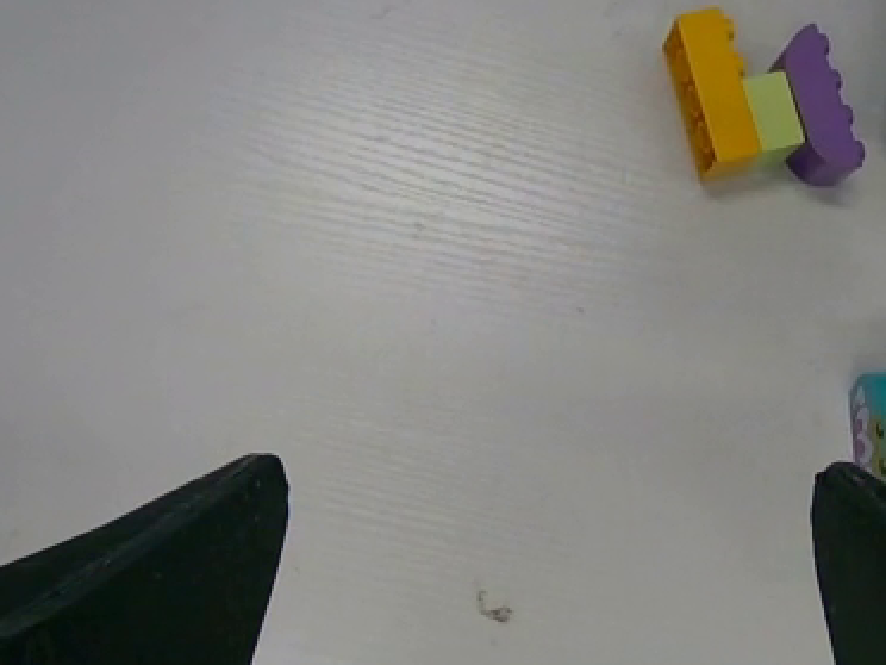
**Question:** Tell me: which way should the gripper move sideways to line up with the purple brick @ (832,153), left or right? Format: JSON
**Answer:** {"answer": "right"}

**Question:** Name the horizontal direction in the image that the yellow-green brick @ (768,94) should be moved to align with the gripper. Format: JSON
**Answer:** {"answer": "left"}

